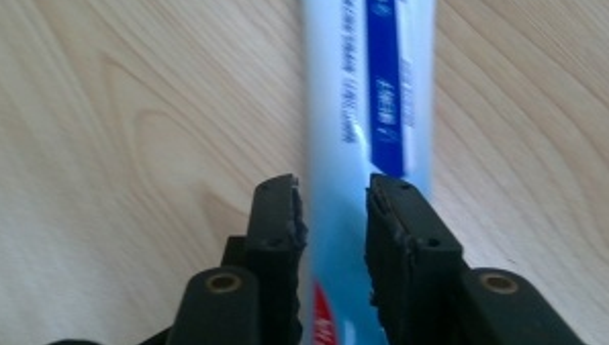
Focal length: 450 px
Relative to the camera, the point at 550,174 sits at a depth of 0.159 m.
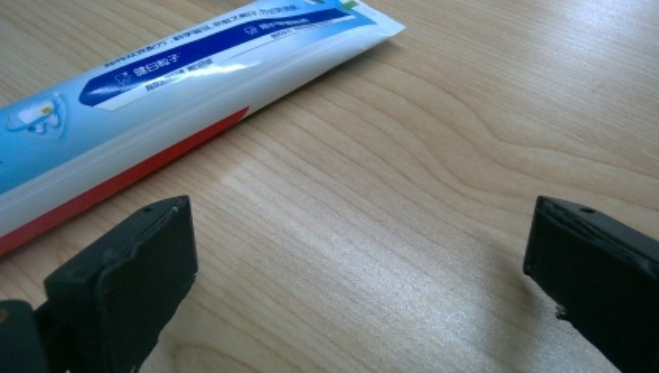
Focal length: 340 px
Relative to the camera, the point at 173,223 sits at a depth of 0.073 m.
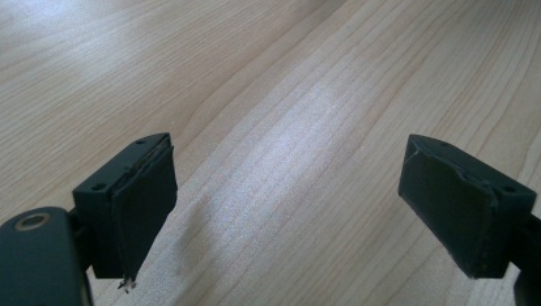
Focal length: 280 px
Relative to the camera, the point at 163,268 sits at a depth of 0.112 m.
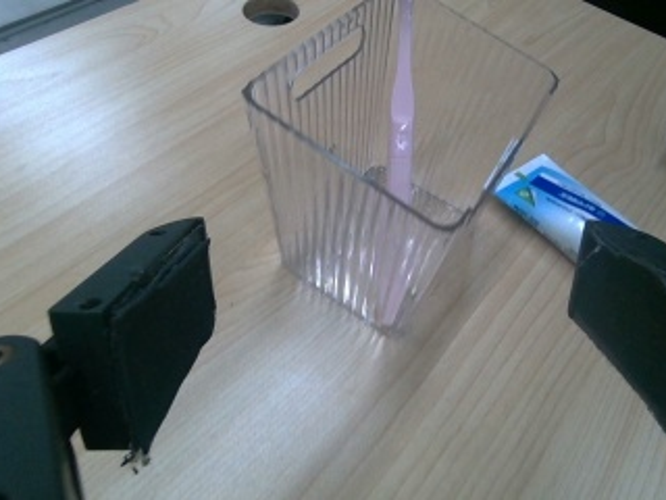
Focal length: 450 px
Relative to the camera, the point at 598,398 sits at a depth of 0.221 m.
